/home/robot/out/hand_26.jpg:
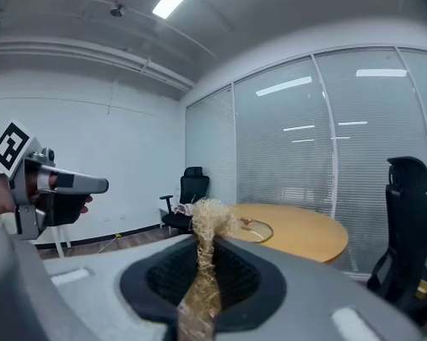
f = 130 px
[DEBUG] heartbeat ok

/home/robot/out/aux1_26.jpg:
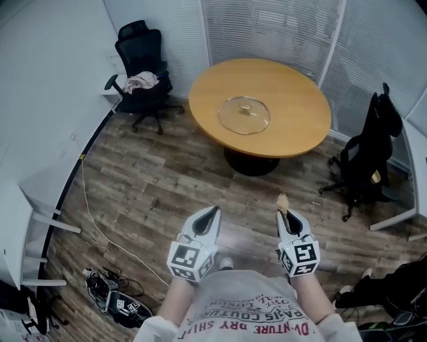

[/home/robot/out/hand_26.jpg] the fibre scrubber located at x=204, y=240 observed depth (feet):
0.3
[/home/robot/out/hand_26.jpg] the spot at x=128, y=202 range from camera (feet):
6.0
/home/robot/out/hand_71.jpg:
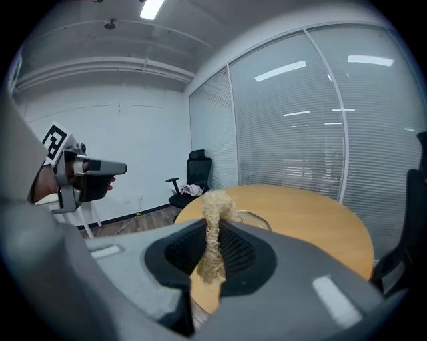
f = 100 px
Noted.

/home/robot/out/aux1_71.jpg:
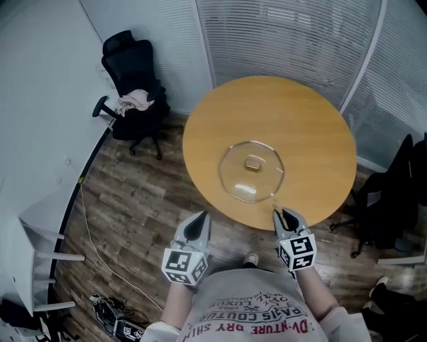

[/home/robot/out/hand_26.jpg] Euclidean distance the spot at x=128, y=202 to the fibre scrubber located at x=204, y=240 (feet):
7.4
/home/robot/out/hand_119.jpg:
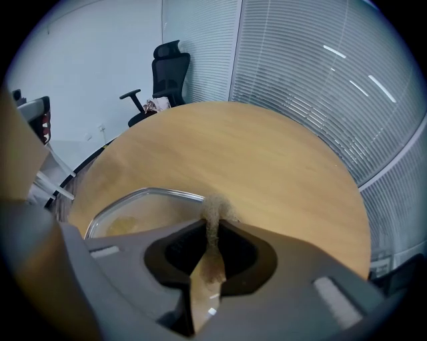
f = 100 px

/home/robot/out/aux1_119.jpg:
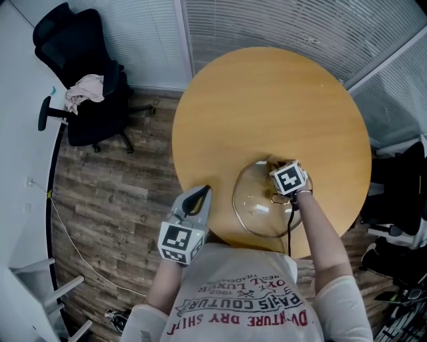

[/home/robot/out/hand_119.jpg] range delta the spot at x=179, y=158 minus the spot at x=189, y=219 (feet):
0.2
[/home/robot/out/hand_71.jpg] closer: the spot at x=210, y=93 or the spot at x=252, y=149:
spot at x=252, y=149
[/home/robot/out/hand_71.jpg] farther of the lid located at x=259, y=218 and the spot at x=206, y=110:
spot at x=206, y=110
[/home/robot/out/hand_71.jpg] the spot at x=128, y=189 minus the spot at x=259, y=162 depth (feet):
1.5
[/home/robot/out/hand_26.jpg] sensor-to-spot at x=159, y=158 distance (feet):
7.3
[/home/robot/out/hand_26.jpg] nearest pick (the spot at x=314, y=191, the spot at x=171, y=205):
spot at x=314, y=191
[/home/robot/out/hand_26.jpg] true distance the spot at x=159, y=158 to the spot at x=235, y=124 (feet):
4.8
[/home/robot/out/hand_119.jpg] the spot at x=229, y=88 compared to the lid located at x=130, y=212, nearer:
lid located at x=130, y=212
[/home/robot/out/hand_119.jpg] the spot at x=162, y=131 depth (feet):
0.8
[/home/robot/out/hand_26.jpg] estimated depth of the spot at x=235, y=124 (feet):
5.5
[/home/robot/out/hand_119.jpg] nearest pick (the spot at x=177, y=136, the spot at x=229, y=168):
spot at x=229, y=168
